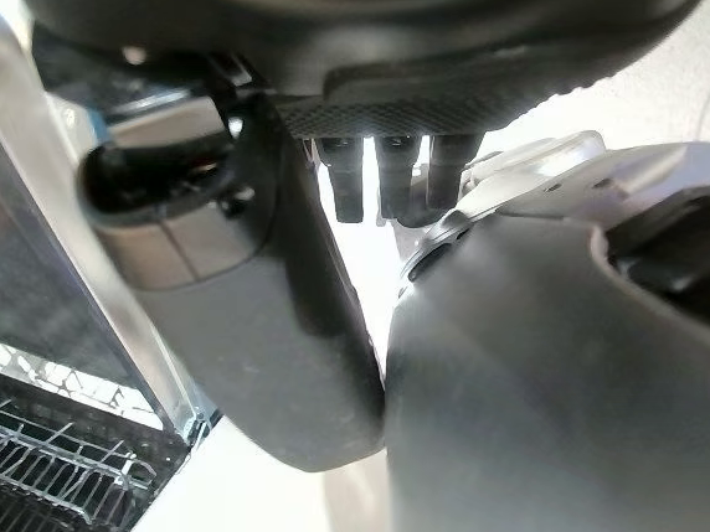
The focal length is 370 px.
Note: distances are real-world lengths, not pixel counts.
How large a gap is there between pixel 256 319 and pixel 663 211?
83mm

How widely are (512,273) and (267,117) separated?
0.067 metres

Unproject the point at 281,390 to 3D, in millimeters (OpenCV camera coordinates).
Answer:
(-14, 24, 71)

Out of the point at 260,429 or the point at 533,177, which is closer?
the point at 260,429

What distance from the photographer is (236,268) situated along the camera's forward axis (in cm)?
5.5

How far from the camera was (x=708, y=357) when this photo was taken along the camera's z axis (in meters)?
0.057

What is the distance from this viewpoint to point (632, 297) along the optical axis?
6.9 cm

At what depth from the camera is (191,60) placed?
1.99 inches

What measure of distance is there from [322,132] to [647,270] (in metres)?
0.069

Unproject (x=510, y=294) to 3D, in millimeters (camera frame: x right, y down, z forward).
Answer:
(37, 7, 88)

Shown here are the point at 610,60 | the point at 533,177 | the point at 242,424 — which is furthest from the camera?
the point at 533,177

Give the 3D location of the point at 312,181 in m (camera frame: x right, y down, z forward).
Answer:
(-0.007, -0.014, 0.065)

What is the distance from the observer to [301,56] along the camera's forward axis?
53 mm

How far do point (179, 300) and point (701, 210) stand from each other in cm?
9.6

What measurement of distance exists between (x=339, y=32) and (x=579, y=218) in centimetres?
7.4

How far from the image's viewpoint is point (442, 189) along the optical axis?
0.480ft

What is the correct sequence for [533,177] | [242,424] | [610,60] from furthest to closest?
[533,177] → [242,424] → [610,60]

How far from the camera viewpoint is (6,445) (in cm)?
46.5

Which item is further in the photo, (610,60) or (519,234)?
(519,234)

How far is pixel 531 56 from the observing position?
2.16 inches

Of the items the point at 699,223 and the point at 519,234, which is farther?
the point at 519,234

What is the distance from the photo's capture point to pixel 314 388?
0.073m

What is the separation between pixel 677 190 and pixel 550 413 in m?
0.063
